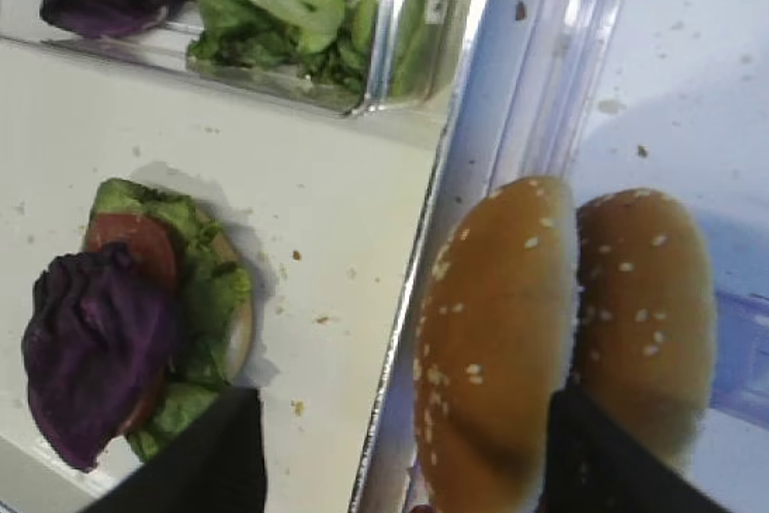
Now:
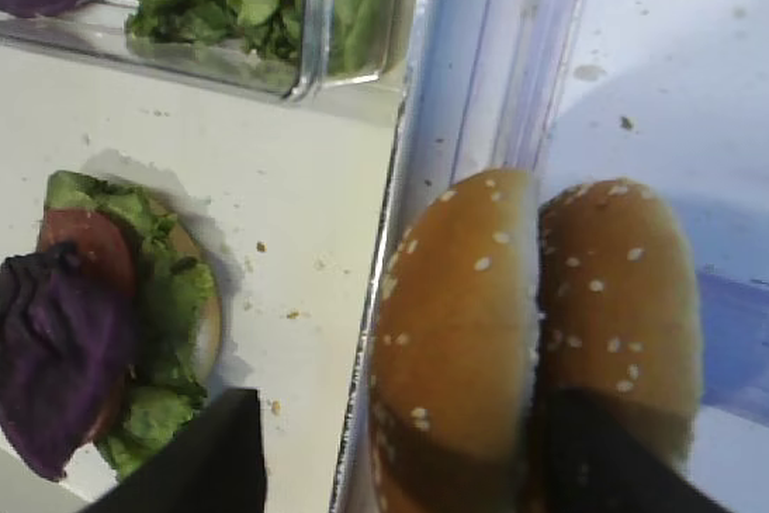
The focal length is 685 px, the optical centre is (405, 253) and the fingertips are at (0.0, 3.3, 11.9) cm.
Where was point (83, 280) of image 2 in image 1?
[132, 278]
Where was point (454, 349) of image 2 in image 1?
[506, 314]
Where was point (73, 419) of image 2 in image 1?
[112, 409]
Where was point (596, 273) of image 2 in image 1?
[625, 257]
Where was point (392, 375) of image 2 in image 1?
[448, 339]
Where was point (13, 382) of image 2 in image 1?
[57, 373]
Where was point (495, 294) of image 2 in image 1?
[543, 267]
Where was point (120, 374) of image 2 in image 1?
[160, 367]
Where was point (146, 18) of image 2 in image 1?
[209, 44]
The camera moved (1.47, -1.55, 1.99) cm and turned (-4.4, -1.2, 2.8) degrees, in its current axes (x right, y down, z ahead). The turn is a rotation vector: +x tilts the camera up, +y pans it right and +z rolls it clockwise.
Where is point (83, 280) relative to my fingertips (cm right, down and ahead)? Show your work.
Same point in image 1: (132, 278)
Lens distortion: small
With the camera's turn undone = (132, 278) rotated by (4.4, 1.2, -2.8) degrees = (149, 238)
Parallax in x = 149 − 83 = 66 px
Pixels from centre = 149 − 405 = -256 px
Depth = (focal length × move right − pixels from centre × move ahead) / parallax = (685 × 1.47 − (-256) × 1.99) / 66 = (1006.95 − (-509.44)) / 66 = 1516.39 / 66 = 23.0 cm
Right of the camera = (x − centre x) × depth / focal length = (83 − 405) × 23.0 / 685 = -10.8 cm
Down from the camera = (y − centre y) × depth / focal length = (280 − 253) × 23.0 / 685 = 0.9 cm
Offset = (right, down, depth) − fingertips = (-10.8, 0.9, 23.0) − (0.0, 3.3, 11.9) = (-10.8, -2.4, 11.1) cm
Between the fingers? no
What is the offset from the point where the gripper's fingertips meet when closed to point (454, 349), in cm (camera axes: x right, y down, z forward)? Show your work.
Same point in image 1: (506, 314)
Lens distortion: small
With the camera's turn undone = (506, 314) rotated by (4.4, 1.2, -2.8) degrees = (522, 256)
Parallax in y = 256 − 349 = -93 px
Pixels from centre = 256 − 253 = 3 px
Depth = (focal length × move down − pixels from centre × move ahead) / parallax = (685 × (-1.55) − 3 × 1.99) / (-93) = (-1061.75 − 5.97) / (-93) = -1067.72 / (-93) = 11.5 cm
Right of the camera = (x − centre x) × depth / focal length = (454 − 405) × 11.5 / 685 = 0.8 cm
Down from the camera = (y − centre y) × depth / focal length = (349 − 253) × 11.5 / 685 = 1.6 cm
Offset = (right, down, depth) − fingertips = (0.8, 1.6, 11.5) − (0.0, 3.3, 11.9) = (0.8, -1.7, -0.4) cm
Between the fingers? maybe
